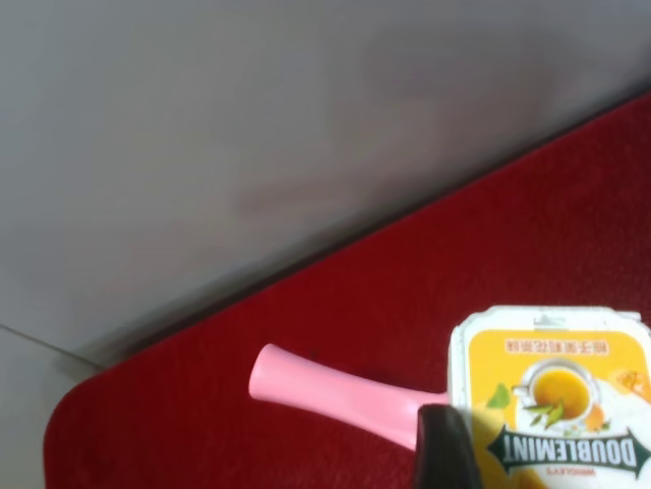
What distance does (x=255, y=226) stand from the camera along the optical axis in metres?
0.307

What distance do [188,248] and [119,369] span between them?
0.323 feet

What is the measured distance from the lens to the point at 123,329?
336mm

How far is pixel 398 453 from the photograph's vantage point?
0.925ft

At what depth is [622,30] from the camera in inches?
11.57

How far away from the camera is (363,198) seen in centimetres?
32.1

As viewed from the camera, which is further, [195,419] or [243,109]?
[195,419]

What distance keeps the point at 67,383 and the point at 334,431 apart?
0.509 ft

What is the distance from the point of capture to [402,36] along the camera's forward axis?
0.247m

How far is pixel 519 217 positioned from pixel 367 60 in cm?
11.6

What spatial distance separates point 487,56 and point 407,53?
0.044 meters

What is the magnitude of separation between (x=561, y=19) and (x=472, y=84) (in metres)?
0.046

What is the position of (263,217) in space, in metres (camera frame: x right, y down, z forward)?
(-0.030, -0.013, 0.304)

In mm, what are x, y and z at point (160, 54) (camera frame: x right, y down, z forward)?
(-56, -64, 211)

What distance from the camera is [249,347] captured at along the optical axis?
0.329 metres

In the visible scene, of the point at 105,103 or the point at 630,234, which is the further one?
the point at 630,234

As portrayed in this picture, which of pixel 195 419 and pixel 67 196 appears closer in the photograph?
pixel 67 196

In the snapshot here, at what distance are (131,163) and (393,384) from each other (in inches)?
6.07

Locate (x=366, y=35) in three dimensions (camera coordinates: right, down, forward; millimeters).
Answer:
(16, -80, 239)

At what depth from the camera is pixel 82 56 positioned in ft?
0.658

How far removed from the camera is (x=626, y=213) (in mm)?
292
